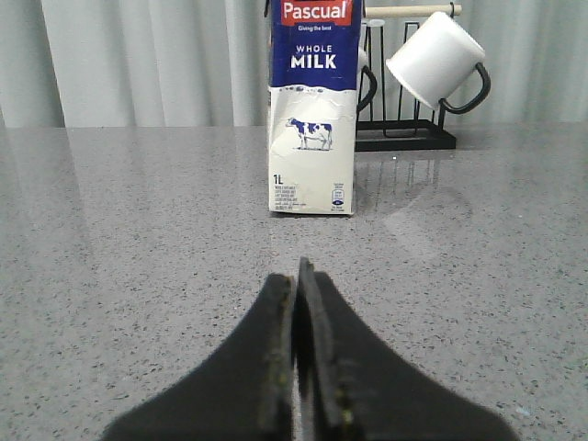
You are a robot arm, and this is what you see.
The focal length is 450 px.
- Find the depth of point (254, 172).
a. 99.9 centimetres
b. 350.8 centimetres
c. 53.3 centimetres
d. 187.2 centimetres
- c
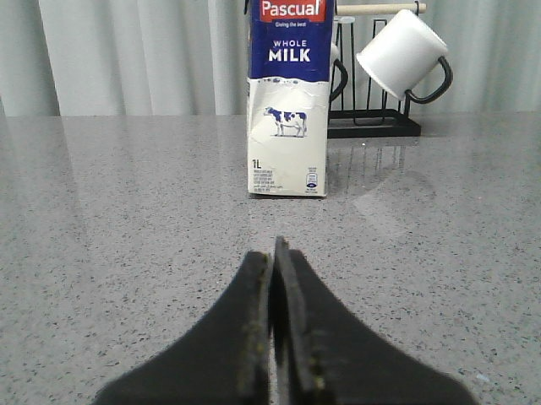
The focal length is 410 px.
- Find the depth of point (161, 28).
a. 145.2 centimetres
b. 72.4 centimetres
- b
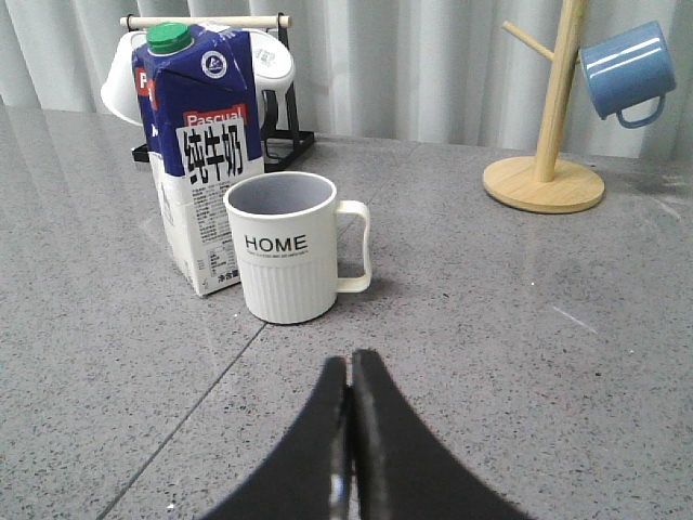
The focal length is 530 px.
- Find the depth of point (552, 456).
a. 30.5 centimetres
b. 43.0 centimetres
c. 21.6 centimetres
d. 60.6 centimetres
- a
